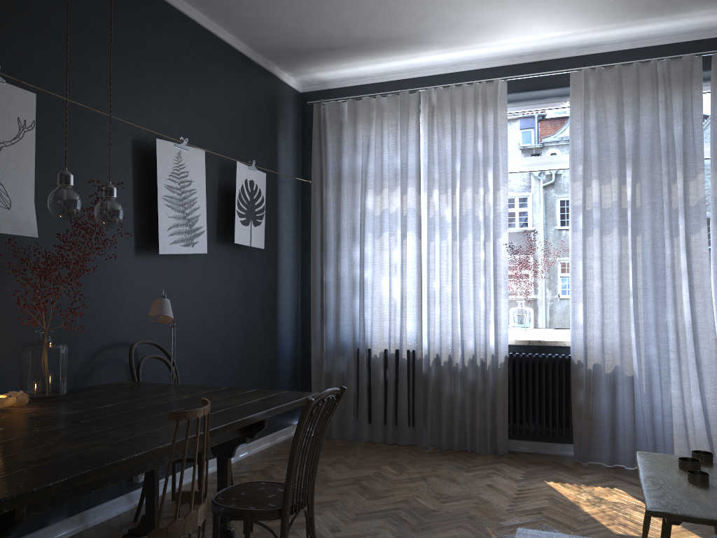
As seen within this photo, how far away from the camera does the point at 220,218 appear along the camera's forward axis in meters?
4.27

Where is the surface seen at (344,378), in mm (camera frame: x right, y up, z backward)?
(-111, -812, -5059)

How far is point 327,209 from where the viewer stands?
5168 millimetres

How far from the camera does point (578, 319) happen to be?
438cm

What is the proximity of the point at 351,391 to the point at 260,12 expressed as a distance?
286 centimetres

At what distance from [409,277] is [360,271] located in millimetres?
408

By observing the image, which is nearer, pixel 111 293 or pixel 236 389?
pixel 236 389

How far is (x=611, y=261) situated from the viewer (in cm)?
430

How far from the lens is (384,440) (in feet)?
16.2

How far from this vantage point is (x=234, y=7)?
3954 millimetres

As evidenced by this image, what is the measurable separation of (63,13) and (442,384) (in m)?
3.38

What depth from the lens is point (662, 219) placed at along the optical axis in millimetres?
4164

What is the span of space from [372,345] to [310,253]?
39.5 inches

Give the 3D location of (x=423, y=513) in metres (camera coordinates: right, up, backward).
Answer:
(0.35, -1.25, -3.32)

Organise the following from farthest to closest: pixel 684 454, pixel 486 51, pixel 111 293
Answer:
1. pixel 486 51
2. pixel 684 454
3. pixel 111 293

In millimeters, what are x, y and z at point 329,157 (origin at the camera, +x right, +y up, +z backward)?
(-242, 1013, -5173)

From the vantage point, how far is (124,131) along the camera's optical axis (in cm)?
342

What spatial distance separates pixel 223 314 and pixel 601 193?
2.76 metres

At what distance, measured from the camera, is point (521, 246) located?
14.7 feet

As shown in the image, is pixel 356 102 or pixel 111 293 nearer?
pixel 111 293

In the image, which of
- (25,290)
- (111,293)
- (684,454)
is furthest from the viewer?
(684,454)

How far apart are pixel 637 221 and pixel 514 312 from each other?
107cm
